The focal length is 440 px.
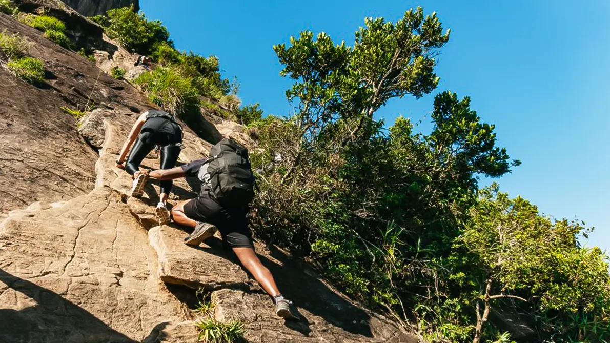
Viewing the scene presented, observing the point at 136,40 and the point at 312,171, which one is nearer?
the point at 312,171

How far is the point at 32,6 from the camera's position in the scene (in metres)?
15.4

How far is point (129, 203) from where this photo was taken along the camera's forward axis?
20.6ft

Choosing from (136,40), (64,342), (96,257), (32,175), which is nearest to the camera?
(64,342)

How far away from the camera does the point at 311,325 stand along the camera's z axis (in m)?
5.29

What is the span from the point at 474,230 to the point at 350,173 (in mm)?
2905

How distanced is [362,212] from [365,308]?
2419 mm

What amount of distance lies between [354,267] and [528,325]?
489cm

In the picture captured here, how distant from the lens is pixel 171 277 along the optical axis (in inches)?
192

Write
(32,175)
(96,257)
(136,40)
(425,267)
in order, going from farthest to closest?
(136,40) > (425,267) > (32,175) > (96,257)

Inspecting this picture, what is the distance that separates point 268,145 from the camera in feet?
30.3

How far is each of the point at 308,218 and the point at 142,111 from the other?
19.1ft

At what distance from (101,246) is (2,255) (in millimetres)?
1111

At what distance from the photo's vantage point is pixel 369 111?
9.80 metres

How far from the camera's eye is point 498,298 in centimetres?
936

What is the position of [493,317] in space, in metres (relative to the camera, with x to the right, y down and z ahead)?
(4.01, 3.11, 9.31)

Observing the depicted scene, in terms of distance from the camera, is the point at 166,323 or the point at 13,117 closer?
the point at 166,323

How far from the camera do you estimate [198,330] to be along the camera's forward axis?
4.27 metres

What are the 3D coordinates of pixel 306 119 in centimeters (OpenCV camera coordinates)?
(4, -109, 913)

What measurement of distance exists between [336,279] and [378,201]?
2.21m

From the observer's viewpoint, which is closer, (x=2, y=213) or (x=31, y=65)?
(x=2, y=213)

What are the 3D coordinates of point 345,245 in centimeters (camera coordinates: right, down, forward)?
(76, 138, 818)

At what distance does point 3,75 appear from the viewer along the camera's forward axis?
8481 mm
